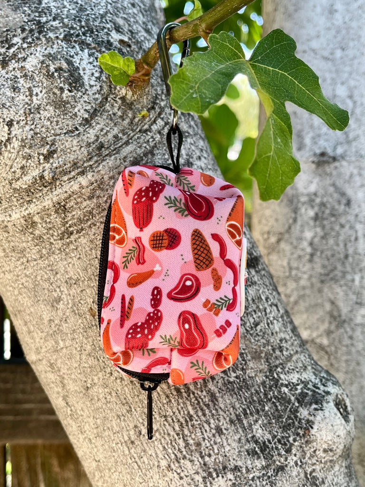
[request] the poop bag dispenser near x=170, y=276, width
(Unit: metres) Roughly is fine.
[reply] The poop bag dispenser near x=170, y=276: about 0.06 metres.
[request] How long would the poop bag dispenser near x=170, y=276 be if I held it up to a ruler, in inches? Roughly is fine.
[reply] Estimated 7 inches.
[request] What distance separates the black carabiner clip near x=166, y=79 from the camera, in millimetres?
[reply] Estimated at 289 millimetres.
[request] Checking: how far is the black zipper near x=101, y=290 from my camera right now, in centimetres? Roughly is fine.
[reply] It's roughly 29 centimetres from the lens.
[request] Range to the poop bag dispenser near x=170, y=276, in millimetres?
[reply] Its depth is about 278 millimetres.
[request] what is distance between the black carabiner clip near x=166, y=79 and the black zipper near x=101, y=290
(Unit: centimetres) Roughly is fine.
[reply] Roughly 10 centimetres.
